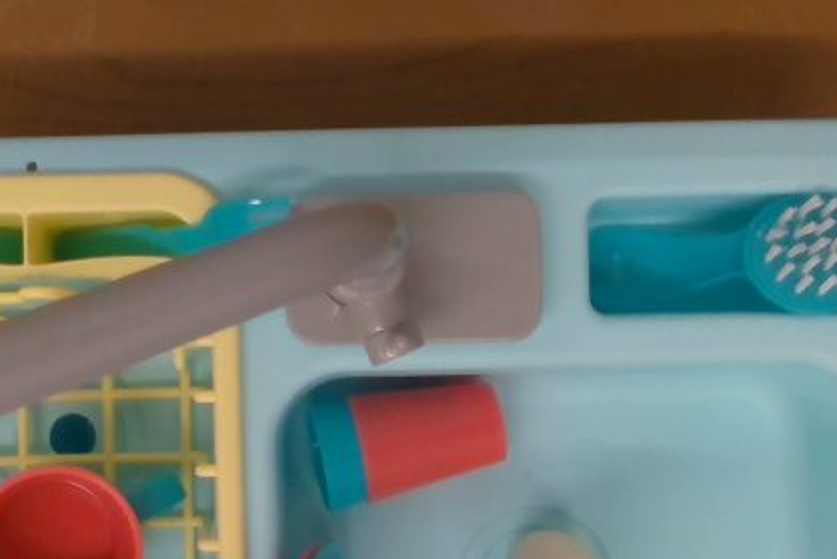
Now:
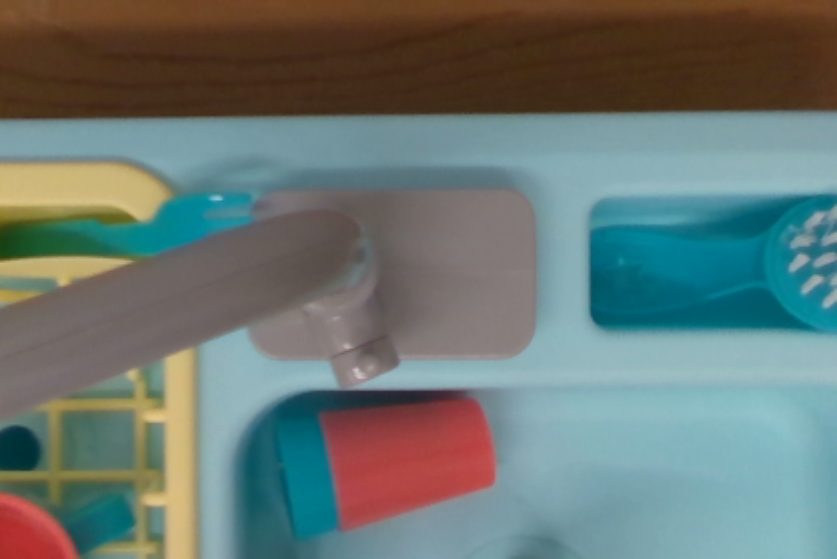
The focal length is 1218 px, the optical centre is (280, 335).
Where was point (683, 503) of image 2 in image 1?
[677, 475]
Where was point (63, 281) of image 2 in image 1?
[115, 278]
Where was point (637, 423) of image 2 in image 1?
[634, 403]
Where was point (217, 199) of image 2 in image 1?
[256, 203]
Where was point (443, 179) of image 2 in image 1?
[458, 183]
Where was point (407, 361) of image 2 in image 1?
[430, 343]
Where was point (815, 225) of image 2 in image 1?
[788, 220]
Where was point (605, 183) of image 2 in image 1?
[602, 185]
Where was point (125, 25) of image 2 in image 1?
[163, 51]
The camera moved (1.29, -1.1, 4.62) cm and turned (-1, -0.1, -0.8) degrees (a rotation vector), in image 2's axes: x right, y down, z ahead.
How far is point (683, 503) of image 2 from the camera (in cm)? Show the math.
Match in image 1: (677, 475)
Lens distortion: small
Without the rotation = (677, 475) rotated by (1, 0.1, 0.8) degrees = (677, 459)
Disparity in y = 459 - 503 = -44 px
Pixels from centre = 459 - 335 = 124 px
Depth = (focal length × move down - pixels from centre × move ahead) / disparity = (1218 × (-1.1) - 124 × 4.62) / (-44) = (-1339.8 - 572.88) / (-44) = -1912.68 / (-44) = 43.5 cm
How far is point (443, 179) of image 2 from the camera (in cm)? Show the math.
Match in image 1: (458, 183)
Lens distortion: small
Without the rotation = (458, 183) rotated by (1, 0.1, 0.8) degrees = (463, 164)
Disparity in x = 463 - 443 = 20 px
Pixels from centre = 463 - 280 = 183 px
Depth = (focal length × move right - pixels from centre × move ahead) / disparity = (1218 × 1.29 - 183 × 4.62) / 20 = (1571.22 - 845.46) / 20 = 725.76 / 20 = 36.3 cm
